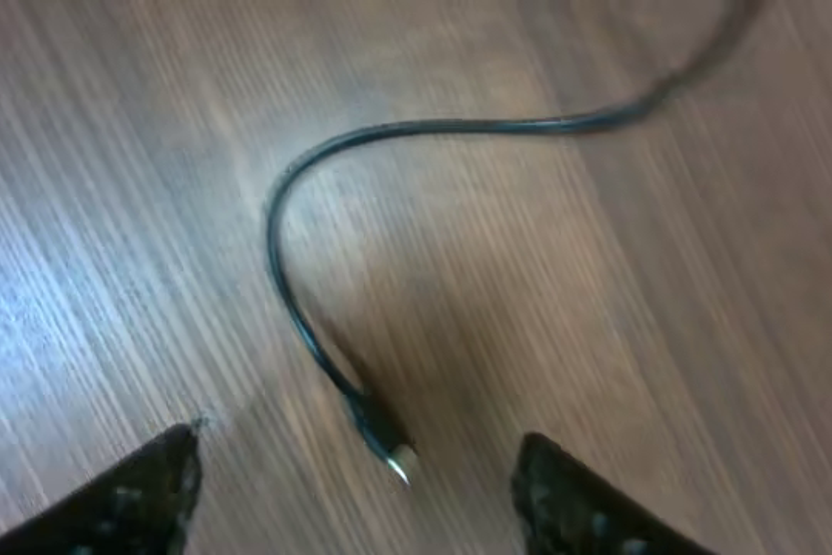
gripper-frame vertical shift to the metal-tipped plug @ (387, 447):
3.5 centimeters down
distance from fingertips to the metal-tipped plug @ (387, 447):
5.2 centimeters
